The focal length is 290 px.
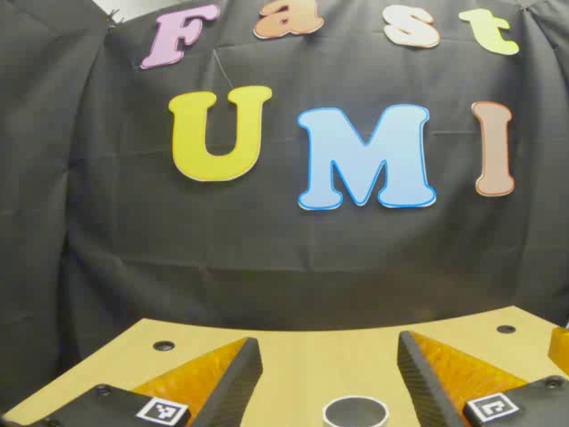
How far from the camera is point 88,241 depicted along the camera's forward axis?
2.502 feet

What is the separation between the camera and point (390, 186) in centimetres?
62.5

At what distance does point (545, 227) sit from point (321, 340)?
0.67 metres

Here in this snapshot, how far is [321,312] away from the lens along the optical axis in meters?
0.65

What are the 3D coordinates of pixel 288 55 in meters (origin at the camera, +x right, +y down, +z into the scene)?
(-0.005, -0.475, 0.662)

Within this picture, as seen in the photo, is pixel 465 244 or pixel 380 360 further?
pixel 465 244

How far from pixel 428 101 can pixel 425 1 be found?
1.519 ft

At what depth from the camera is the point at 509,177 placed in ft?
1.88

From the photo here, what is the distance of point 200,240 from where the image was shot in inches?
27.55

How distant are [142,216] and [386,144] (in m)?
0.67

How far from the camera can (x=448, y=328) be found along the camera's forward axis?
1.661 ft

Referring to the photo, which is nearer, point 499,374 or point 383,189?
point 499,374

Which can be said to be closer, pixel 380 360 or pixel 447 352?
pixel 447 352

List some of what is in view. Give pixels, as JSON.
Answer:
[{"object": "cup", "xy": [355, 423]}]

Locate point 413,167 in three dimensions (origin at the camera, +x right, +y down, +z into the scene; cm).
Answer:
(30.0, -12.4, 61.6)

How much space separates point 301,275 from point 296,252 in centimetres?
6.2

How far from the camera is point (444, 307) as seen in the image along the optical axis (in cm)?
60.6

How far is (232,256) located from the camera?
2.252 ft
